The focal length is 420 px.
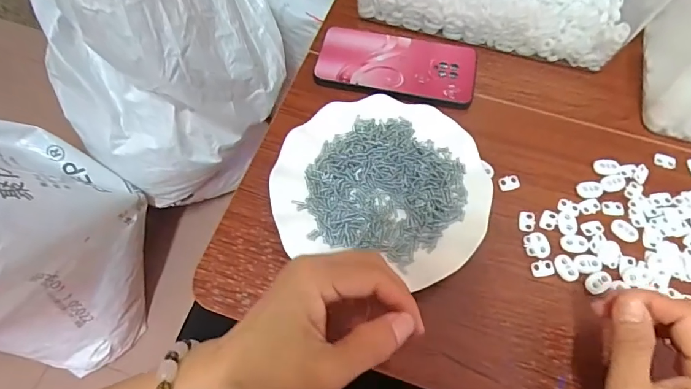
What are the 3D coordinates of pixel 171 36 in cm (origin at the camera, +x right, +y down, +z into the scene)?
(-23.9, -21.7, 58.3)

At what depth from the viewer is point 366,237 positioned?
36.1cm

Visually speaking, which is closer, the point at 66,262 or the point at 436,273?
the point at 436,273

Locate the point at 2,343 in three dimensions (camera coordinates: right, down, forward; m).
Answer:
(-0.528, 0.229, 0.653)

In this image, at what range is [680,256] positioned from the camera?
358mm

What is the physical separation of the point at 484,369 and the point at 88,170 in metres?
0.701

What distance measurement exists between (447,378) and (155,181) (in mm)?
654

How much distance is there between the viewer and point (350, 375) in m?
0.224

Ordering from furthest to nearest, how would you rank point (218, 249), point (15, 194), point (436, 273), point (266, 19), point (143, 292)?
point (143, 292)
point (266, 19)
point (15, 194)
point (218, 249)
point (436, 273)

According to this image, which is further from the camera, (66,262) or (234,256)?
(66,262)

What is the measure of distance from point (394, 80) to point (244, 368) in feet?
1.032

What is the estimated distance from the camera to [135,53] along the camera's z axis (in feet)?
1.844

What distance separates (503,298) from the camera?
35.0 centimetres

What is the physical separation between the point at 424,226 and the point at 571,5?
0.995 feet

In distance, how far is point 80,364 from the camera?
748mm

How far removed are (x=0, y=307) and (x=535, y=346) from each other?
0.649 metres

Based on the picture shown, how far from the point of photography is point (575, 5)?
1.490 feet

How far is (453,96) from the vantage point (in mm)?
427

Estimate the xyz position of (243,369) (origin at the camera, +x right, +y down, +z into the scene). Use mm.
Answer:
(-55, 95, 230)

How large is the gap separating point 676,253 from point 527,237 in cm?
12.4

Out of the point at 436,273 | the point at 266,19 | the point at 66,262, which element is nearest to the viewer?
the point at 436,273

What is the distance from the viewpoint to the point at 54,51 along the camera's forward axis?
64.5 centimetres

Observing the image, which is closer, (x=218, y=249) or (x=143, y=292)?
(x=218, y=249)
